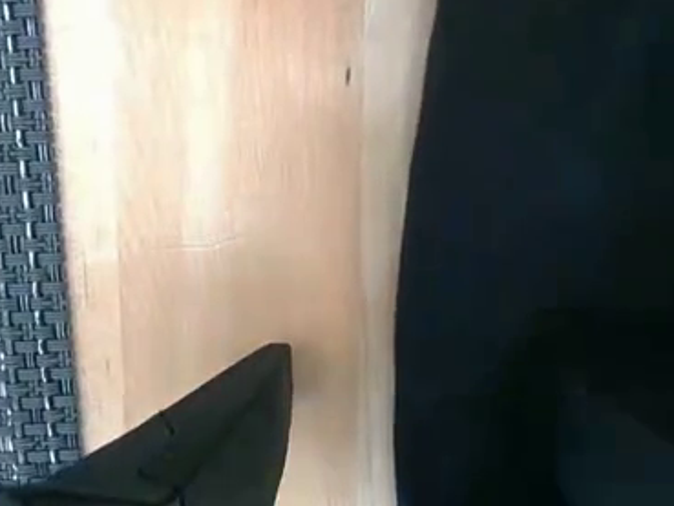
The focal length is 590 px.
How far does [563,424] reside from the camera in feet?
0.304

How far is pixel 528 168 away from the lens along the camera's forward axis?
10.3 centimetres

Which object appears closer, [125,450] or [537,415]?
[125,450]

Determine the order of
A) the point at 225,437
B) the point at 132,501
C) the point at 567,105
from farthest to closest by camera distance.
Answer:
the point at 567,105 → the point at 225,437 → the point at 132,501

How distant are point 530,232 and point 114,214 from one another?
7.3cm

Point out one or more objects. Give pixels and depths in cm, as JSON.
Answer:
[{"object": "black napkin", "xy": [645, 165], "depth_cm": 10.1}]

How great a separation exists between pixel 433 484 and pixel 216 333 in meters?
0.049

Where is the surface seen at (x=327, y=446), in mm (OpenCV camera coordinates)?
(-2, 37, 112)

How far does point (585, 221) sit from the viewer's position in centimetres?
10.3

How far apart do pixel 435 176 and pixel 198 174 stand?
1.64 inches

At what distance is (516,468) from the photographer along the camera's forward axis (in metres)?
0.107

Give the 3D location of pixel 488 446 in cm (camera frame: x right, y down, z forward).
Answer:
(2.8, 3.5, 10.7)

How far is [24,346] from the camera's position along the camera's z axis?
10.8 cm

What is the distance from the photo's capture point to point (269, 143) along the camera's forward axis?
0.105m

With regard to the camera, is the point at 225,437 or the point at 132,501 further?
the point at 225,437

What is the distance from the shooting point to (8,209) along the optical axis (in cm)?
10.6

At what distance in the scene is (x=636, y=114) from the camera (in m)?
0.101
